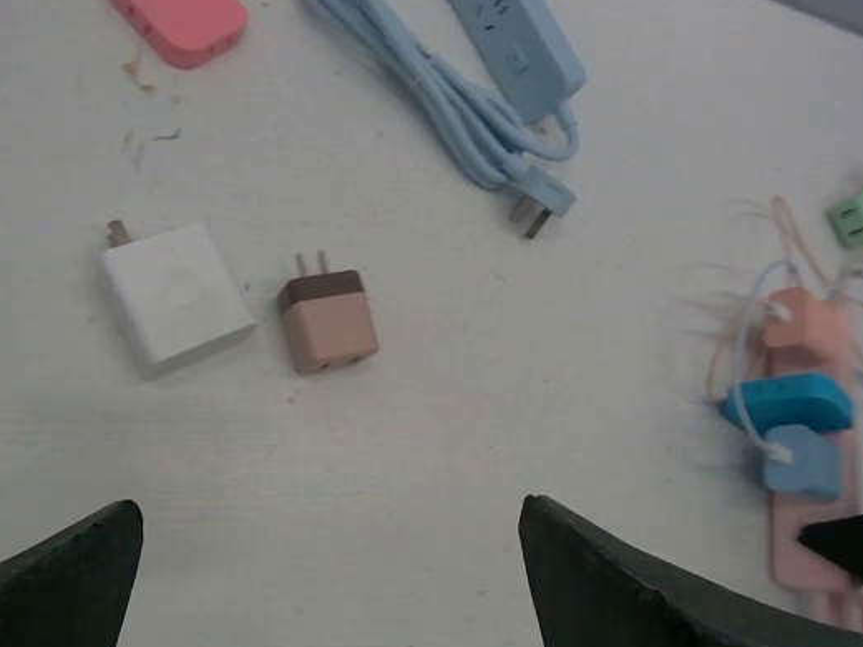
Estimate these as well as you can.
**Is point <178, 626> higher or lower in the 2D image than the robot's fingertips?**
lower

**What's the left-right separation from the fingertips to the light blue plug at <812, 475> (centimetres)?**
right: 28.9

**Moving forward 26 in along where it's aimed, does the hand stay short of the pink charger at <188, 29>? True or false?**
false

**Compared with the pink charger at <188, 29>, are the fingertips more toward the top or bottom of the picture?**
bottom

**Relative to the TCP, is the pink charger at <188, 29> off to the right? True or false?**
false

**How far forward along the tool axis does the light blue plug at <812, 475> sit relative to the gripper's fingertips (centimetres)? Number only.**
15.0

